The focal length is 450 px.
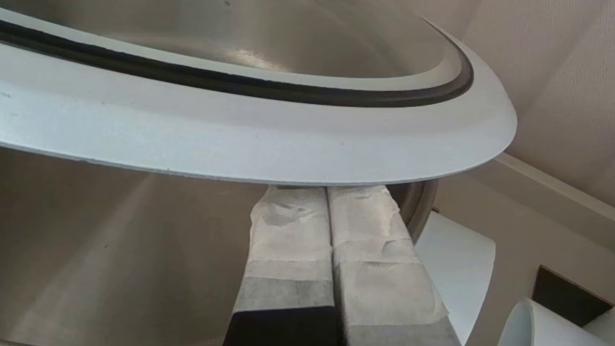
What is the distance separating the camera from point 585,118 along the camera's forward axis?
0.35m

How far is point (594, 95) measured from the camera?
0.34 meters

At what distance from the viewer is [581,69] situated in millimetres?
336

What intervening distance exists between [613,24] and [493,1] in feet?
0.26

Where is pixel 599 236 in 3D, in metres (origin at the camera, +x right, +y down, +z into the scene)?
(0.236, 0.051, 0.377)

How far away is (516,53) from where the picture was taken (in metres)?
0.35

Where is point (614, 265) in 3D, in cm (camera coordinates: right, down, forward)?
(24.1, 7.3, 36.7)

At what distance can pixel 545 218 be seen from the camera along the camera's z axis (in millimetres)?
390

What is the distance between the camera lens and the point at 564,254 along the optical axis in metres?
0.37

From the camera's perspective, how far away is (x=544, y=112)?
14.48 inches

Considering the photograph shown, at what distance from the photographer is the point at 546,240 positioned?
0.37m

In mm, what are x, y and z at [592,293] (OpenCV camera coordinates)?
(211, 89, 346)

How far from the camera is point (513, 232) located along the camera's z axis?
375 mm
